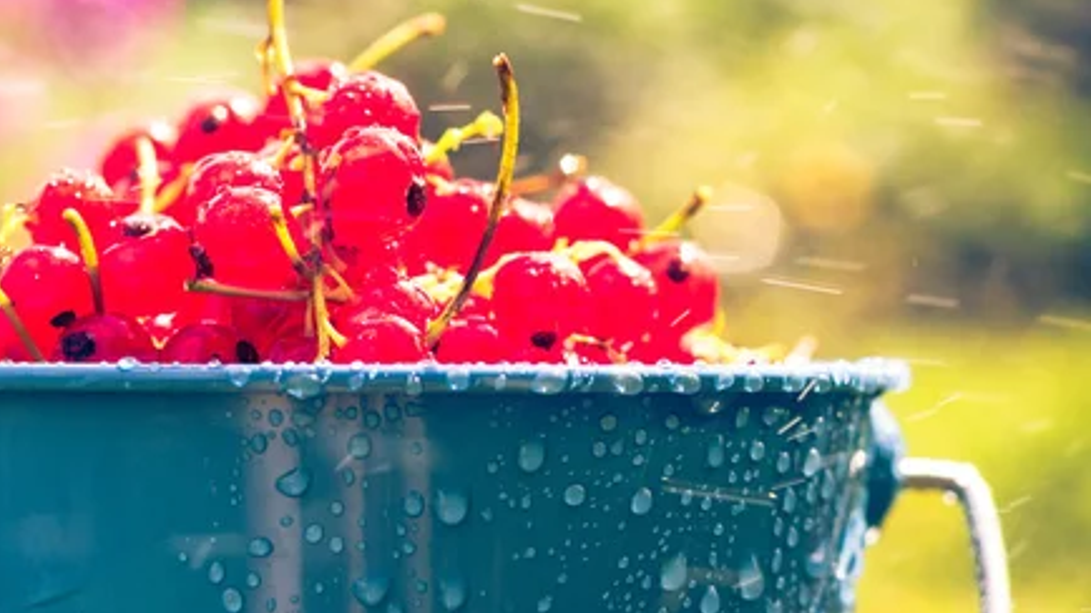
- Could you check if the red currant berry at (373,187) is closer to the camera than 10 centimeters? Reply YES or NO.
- NO
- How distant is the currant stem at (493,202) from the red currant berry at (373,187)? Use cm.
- About 1.1 centimeters
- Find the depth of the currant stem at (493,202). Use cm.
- About 23.8 centimeters
